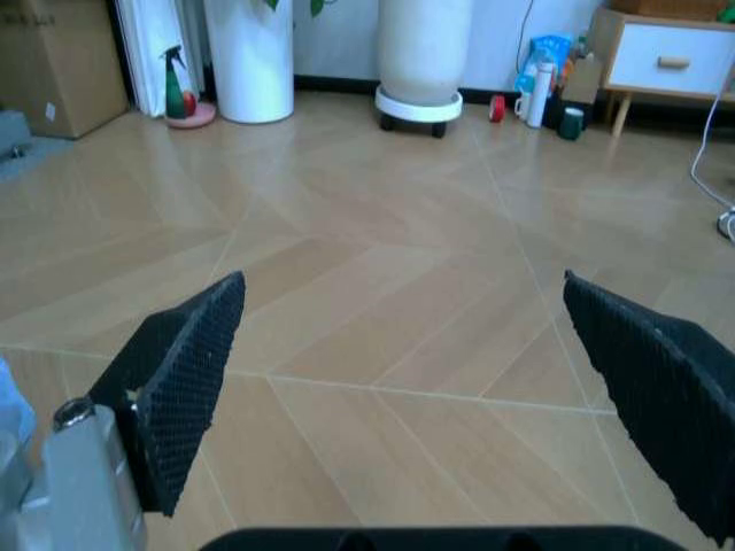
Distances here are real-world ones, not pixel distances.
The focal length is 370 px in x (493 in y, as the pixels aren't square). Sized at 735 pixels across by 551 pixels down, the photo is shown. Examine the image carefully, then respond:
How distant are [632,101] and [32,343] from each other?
2551 millimetres

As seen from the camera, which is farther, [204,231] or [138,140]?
[138,140]

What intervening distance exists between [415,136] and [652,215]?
89.9cm

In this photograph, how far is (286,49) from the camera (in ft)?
5.316

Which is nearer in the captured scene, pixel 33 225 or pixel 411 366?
pixel 411 366

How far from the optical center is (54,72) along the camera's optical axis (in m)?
1.313

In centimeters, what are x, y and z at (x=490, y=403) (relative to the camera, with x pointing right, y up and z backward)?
(23.2, -17.3, -67.9)

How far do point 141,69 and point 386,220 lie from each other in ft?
4.031

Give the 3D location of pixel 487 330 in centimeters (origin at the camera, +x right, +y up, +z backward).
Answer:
(27.0, -8.6, -81.4)

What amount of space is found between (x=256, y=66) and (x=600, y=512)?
1.585 m

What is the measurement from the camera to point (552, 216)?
3.897 ft

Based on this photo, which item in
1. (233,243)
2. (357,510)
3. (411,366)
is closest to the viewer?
(357,510)

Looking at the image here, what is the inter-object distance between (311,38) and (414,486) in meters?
1.881

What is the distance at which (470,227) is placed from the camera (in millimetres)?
1108

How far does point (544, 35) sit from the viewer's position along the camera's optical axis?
185.7 cm

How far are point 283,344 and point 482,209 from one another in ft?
2.469

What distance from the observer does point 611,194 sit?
131.7 centimetres

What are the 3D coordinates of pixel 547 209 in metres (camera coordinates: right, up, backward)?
(0.603, 0.167, -1.219)

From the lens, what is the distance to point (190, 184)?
3.992 ft

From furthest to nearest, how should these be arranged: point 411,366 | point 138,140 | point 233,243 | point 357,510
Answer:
point 138,140 > point 233,243 > point 411,366 > point 357,510

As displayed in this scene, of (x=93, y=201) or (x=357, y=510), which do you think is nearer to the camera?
(x=357, y=510)

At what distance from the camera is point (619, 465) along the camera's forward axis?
61.1 cm

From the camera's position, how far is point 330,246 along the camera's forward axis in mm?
1007
